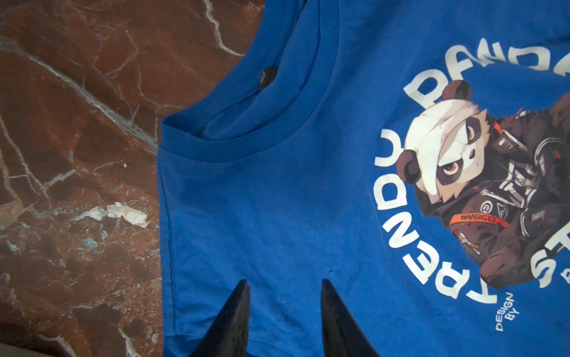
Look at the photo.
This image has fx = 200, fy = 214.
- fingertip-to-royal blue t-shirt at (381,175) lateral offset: right 80 mm
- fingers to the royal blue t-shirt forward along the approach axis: 82 mm
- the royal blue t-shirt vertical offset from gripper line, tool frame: up 17 mm
